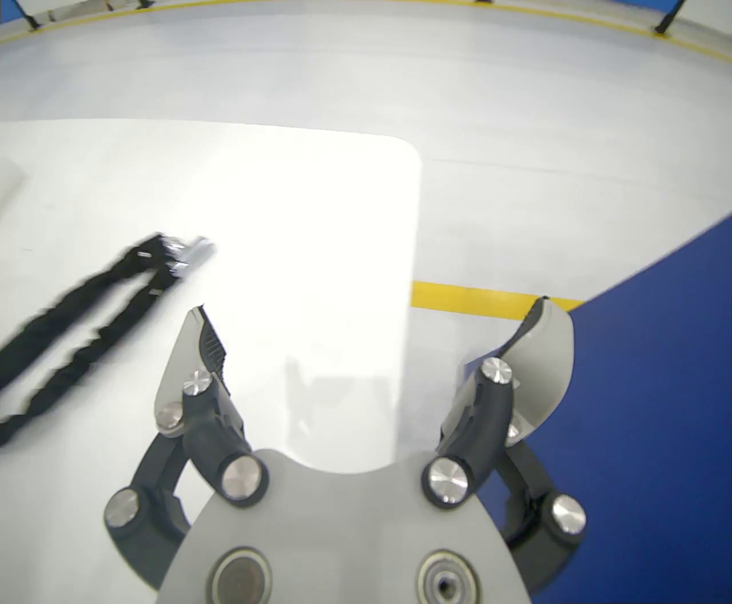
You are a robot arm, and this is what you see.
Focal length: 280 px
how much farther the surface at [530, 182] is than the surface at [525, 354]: 41.9 inches
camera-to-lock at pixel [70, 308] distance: 10.4 inches
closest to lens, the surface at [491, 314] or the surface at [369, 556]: The surface at [369, 556]
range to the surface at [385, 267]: 11.4 inches
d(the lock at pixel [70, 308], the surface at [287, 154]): 11.9 inches
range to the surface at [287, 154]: 14.7 inches
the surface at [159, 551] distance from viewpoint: 2.2 inches
